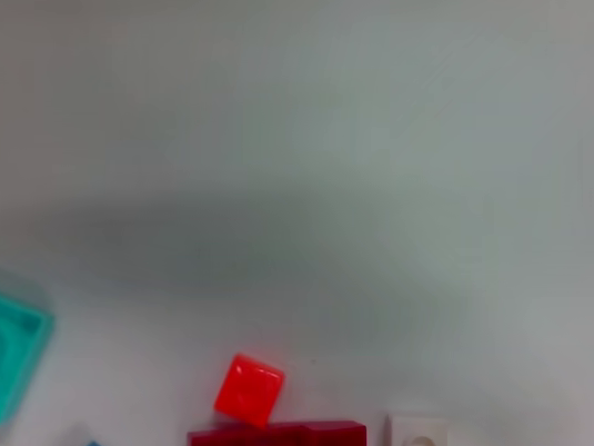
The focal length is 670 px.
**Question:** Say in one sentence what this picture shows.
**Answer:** A bright red block, a dark red object, a white object and part of a teal object lie along the lower part of a plain grey surface.

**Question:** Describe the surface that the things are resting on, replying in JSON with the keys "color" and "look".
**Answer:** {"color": "light grey", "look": "plain and smooth, with soft shadows"}

**Question:** what is distance between the white block at column 418, row 445 and the point at column 249, row 388
**Answer:** Around 2 in.

**Question:** The white block at column 418, row 445 — depth?
**Answer:** Around 8 in.

**Question:** What distance is the point at column 249, row 388 from the camera at?
**Answer:** Around 8 in.

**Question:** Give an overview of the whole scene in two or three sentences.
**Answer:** Most of the view is an empty, pale grey surface with a soft shadow across it. Near the bottom, a small bright red block sits by a longer dark red object, with a whitish object to the right. A teal object with a raised rim is cut off at the left edge, and a bit of something blue shows at the bottom left.

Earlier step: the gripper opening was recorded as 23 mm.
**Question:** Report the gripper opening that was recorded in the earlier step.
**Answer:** The gripper opening was recorded as 23 mm.

